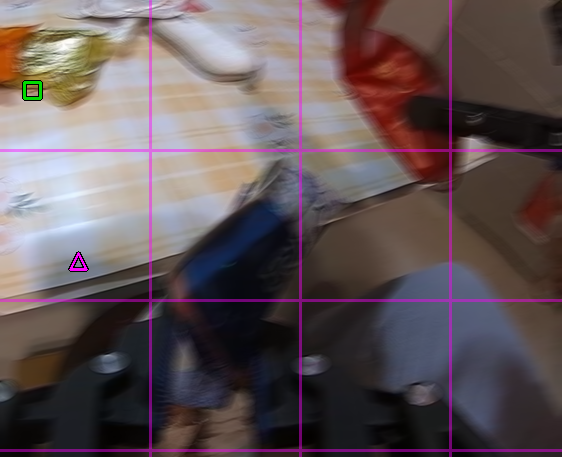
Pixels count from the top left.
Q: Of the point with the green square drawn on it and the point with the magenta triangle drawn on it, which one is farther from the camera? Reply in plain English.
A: the point with the green square drawn on it
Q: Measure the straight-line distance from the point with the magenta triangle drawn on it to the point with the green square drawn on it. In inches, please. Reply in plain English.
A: Around 7.7 in.
